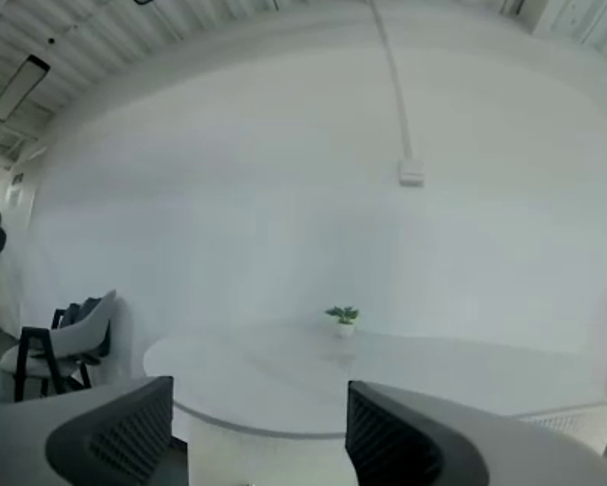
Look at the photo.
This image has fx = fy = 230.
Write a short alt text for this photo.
A wide-angle view between two dark gripper fingers shows a white table against a blank white wall, with chairs off to the left.
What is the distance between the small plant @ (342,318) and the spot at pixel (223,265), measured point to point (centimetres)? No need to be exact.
About 51cm.
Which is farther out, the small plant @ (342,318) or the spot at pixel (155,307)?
The spot at pixel (155,307).
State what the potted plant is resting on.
On the white table
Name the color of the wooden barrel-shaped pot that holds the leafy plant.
The plant's pot is not a wooden barrel; it is a small, plain white pot.
